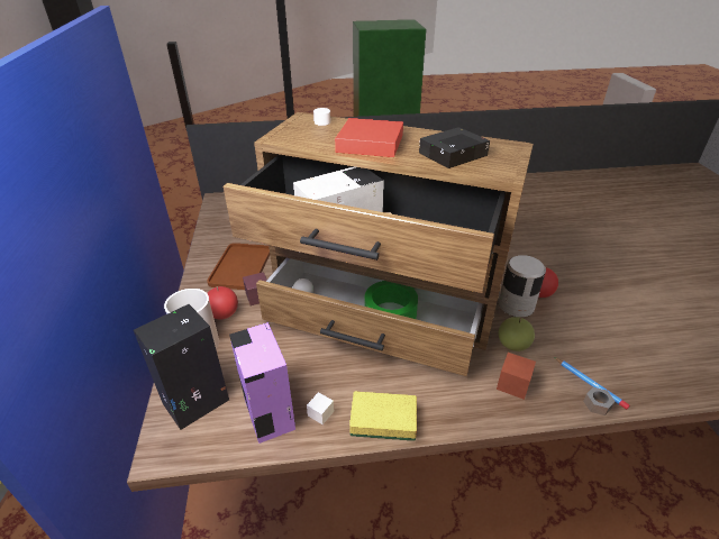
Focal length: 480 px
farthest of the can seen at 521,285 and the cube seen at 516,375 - The can.
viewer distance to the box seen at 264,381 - 0.68 m.
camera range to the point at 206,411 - 0.79 m.
